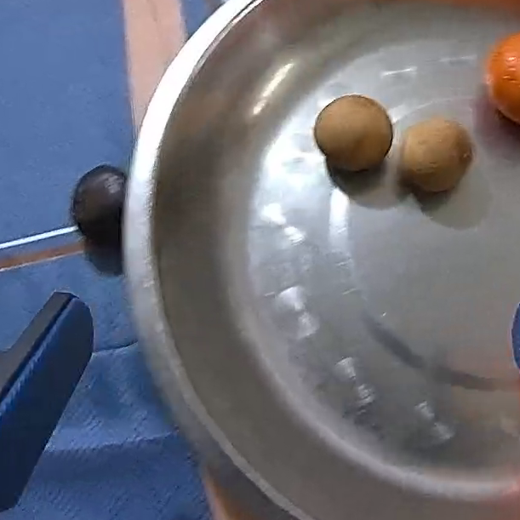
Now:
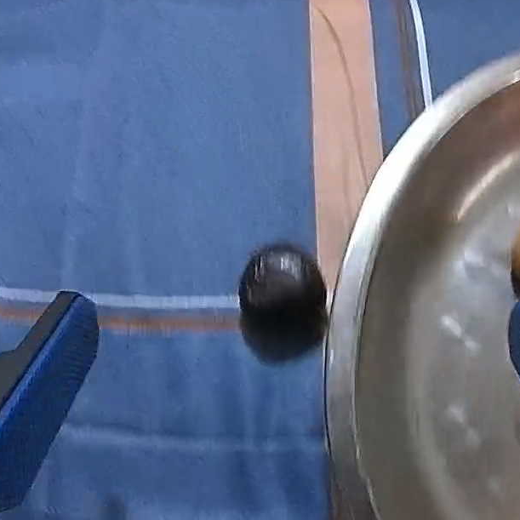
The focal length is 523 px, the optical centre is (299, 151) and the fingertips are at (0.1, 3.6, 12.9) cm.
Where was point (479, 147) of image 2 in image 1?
[269, 51]
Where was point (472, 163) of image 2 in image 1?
[266, 67]
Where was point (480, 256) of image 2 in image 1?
[292, 150]
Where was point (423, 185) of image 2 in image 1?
[207, 97]
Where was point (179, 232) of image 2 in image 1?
[29, 184]
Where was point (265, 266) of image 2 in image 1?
[83, 187]
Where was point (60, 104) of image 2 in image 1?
out of view
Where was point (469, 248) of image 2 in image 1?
[279, 146]
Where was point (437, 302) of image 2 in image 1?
[251, 201]
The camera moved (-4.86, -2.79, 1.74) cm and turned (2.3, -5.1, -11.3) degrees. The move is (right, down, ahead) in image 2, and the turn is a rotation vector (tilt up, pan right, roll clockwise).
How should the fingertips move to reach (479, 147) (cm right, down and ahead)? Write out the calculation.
In image 1: (269, 51)
Lens distortion: small
With the camera's turn undone = (269, 51) rotated by (-2.3, 5.1, 11.3) degrees = (333, 73)
Disparity in x = 333 - 479 = -146 px
Pixels from centre = 333 - 299 = 34 px
Depth = (focal length * move right - pixels from centre * move ahead) / disparity = (523 * (-4.86) - 34 * 1.74) / (-146) = (-2541.78 - 59.16) / (-146) = -2600.94 / (-146) = 17.8 cm
Right of the camera ~ 6.4 cm
Down from the camera ~ -0.1 cm
Offset = (right, down, depth) - fingertips = (6.4, -0.1, 17.8) - (0.1, 3.6, 12.9) = (6.3, -3.7, 4.9) cm
Would closing now pinch that exact spot? no
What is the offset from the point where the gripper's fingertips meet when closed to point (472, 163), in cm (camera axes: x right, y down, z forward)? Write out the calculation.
In image 1: (266, 67)
Lens distortion: small
With the camera's turn undone = (266, 67) rotated by (-2.3, 5.1, 11.3) degrees = (327, 88)
Disparity in x = 327 - 472 = -145 px
Pixels from centre = 327 - 299 = 28 px
Depth = (focal length * move right - pixels from centre * move ahead) / disparity = (523 * (-4.86) - 28 * 1.74) / (-145) = (-2541.78 - 48.72) / (-145) = -2590.5 / (-145) = 17.9 cm
Right of the camera ~ 6.2 cm
Down from the camera ~ 0.5 cm
Offset = (right, down, depth) - fingertips = (6.2, 0.5, 17.9) - (0.1, 3.6, 12.9) = (6.1, -3.1, 5.0) cm
Would closing now pinch that exact spot? no
